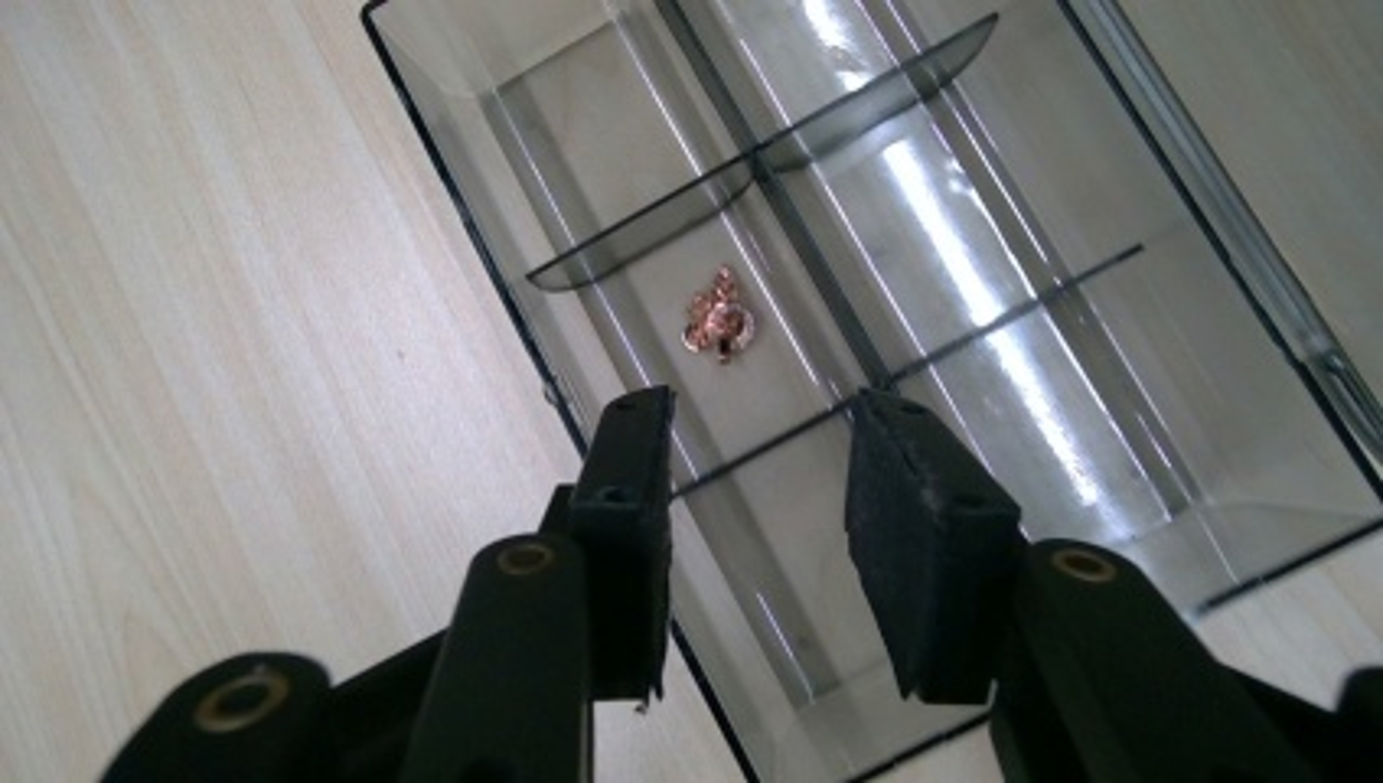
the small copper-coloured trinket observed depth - 18.0 cm
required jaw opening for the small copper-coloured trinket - 1.8 cm
